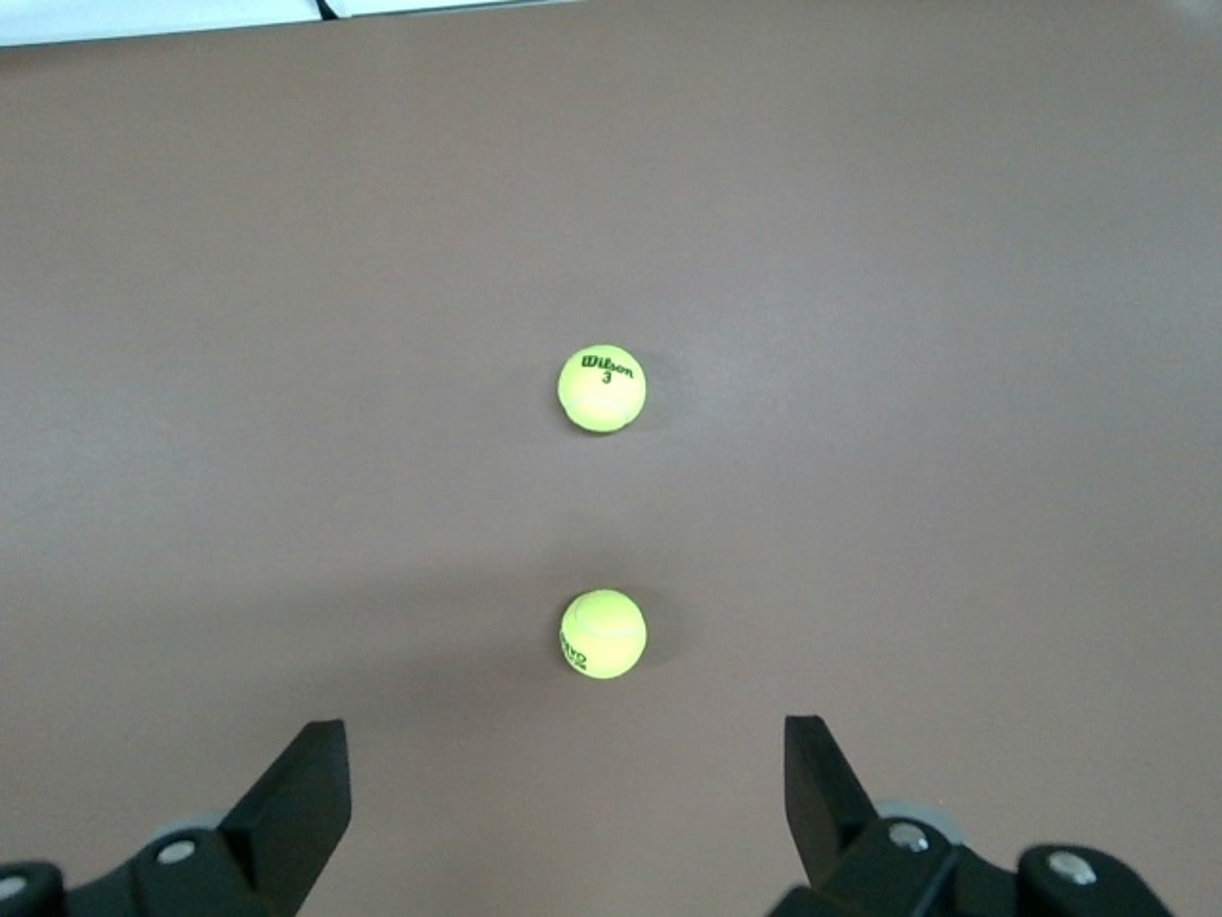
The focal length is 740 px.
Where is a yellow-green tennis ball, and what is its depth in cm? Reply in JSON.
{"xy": [604, 621], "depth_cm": 55.2}
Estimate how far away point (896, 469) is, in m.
0.613
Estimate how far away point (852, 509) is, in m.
0.613
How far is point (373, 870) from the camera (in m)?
0.610
